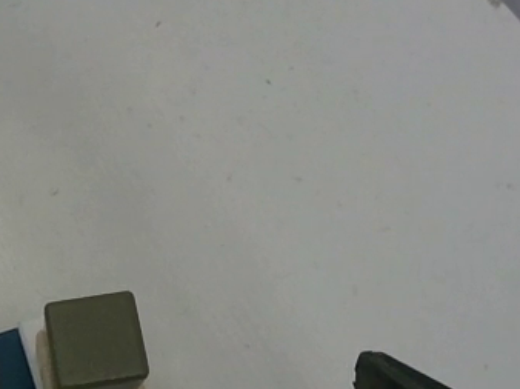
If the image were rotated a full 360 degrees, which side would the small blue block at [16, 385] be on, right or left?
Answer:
left
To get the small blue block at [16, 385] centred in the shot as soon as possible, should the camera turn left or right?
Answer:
left
